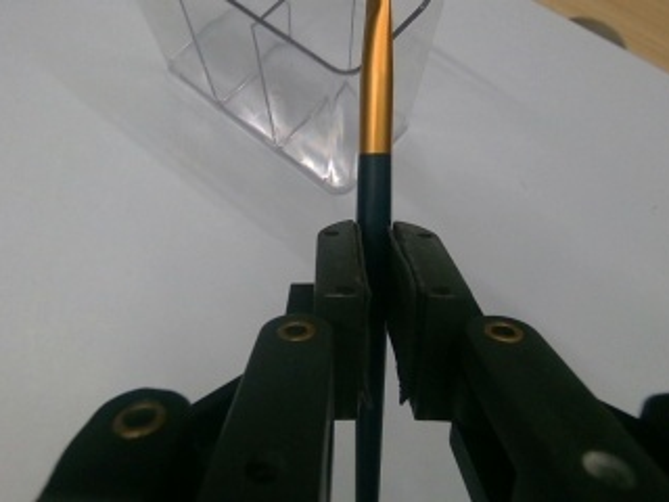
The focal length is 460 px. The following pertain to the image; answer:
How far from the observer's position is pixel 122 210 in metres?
0.223

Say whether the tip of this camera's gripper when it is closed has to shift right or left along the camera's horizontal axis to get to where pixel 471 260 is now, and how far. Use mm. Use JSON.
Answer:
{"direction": "right", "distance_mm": 56}

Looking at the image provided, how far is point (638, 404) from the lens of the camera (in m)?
0.196

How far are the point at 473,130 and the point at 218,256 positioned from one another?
146mm

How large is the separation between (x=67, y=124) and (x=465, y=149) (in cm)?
20.9

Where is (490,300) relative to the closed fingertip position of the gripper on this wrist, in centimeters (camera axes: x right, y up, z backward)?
(6.3, -1.6, -9.8)

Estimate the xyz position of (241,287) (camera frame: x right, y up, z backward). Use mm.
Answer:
(-43, -17, -211)

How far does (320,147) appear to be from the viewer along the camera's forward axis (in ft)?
0.639

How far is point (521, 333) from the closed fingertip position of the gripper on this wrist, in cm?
5.2

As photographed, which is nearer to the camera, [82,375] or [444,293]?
[444,293]

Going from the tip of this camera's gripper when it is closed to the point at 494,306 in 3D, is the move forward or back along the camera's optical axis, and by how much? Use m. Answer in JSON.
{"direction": "forward", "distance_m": 0.097}

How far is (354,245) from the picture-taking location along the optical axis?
0.280 ft

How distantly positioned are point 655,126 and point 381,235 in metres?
0.230

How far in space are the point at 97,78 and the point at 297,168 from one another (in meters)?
0.125

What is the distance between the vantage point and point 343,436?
19.0 centimetres

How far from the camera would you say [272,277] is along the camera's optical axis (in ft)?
0.699

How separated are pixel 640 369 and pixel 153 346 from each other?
0.217m

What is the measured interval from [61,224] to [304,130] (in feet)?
0.422

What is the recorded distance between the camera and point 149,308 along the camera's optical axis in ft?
0.681

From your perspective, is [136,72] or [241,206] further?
[136,72]

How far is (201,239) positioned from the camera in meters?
0.219

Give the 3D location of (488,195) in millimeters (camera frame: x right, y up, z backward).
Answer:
(77, 28, -227)

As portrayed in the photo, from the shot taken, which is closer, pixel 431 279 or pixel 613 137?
pixel 431 279

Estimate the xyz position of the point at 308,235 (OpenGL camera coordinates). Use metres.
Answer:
(-0.012, 0.008, -0.220)

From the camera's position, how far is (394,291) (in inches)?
3.40

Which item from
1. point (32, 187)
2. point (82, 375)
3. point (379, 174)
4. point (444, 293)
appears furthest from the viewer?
point (32, 187)

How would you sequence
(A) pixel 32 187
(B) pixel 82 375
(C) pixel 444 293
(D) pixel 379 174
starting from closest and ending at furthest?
(C) pixel 444 293 < (D) pixel 379 174 < (B) pixel 82 375 < (A) pixel 32 187
